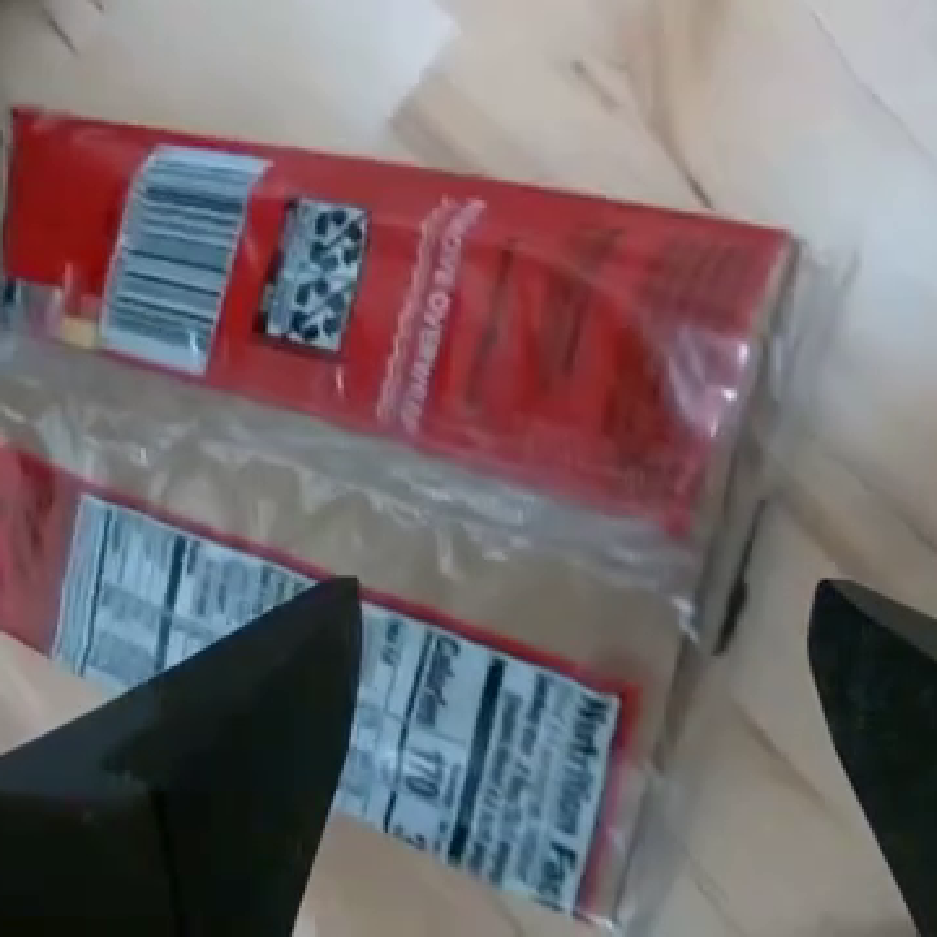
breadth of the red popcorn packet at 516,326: 42 mm
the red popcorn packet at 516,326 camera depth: 119 mm
